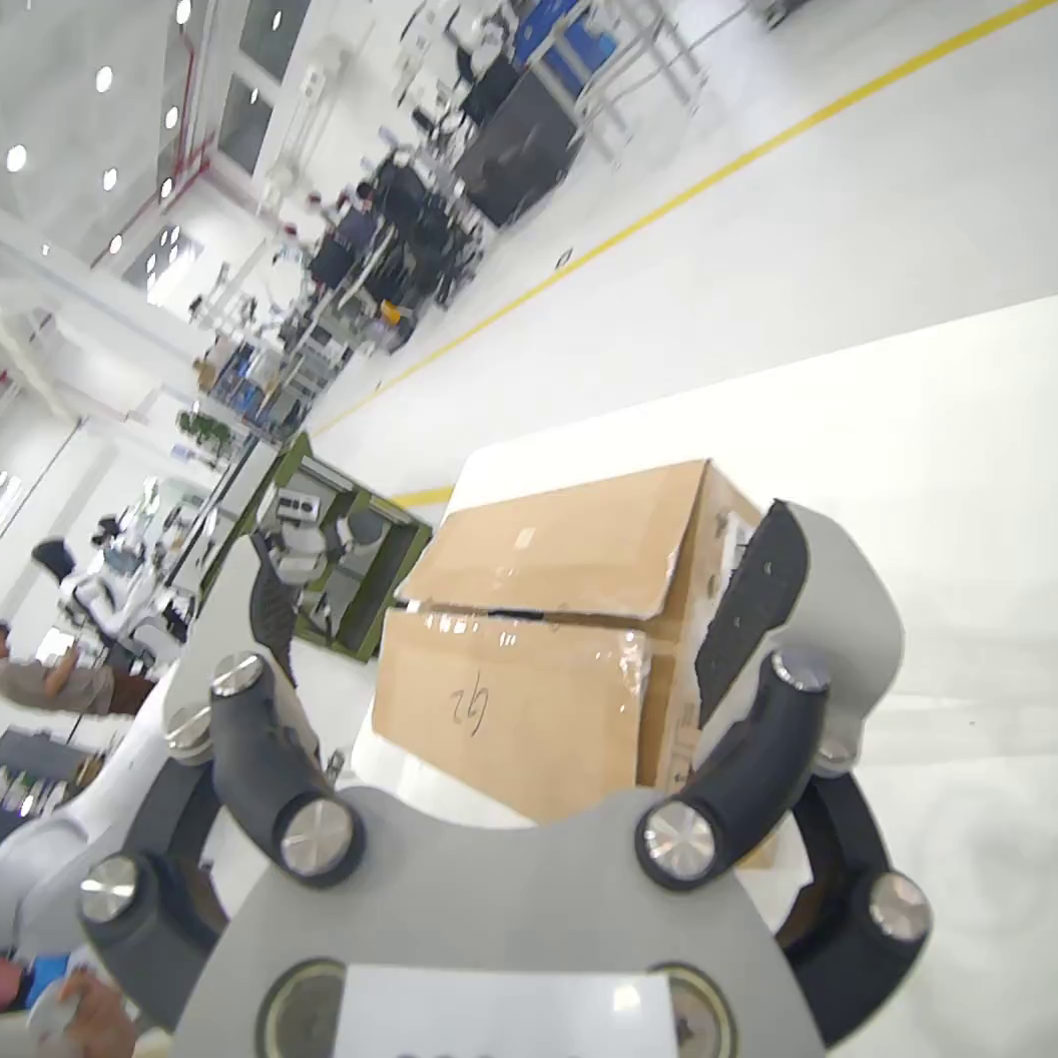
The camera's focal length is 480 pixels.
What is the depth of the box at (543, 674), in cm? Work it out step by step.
True span ≈ 24.5 cm
Edges: (508, 804), (596, 481)
Span in the image = √((596 − 508)² + (804 − 481)²) = 335 px
Distance from the camera = focal length × true span / span in the image = 480 × 24.5 / 335 = 35.1 cm
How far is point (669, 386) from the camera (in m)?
1.716
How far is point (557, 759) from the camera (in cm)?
29.6
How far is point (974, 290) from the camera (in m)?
1.031
